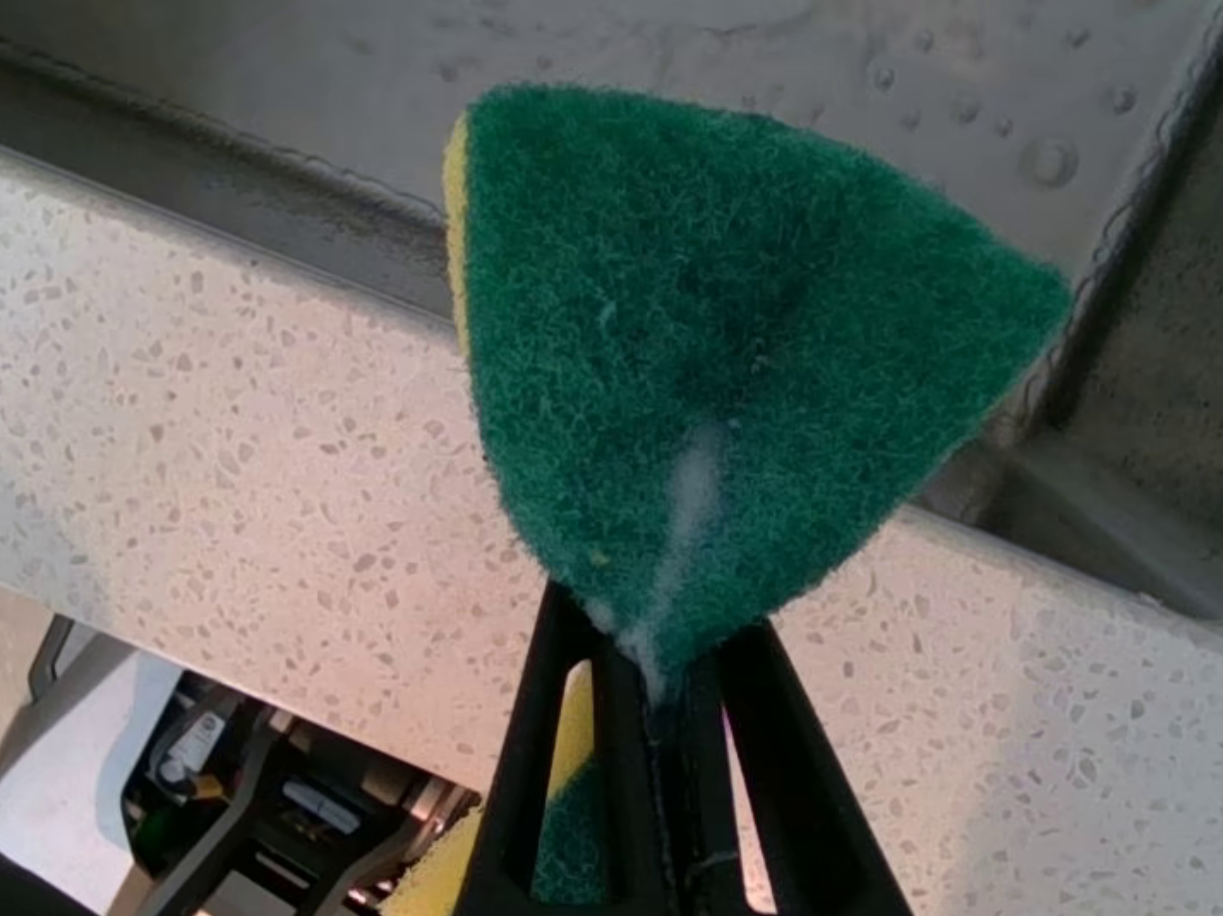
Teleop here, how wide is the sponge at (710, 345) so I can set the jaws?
5.0 cm
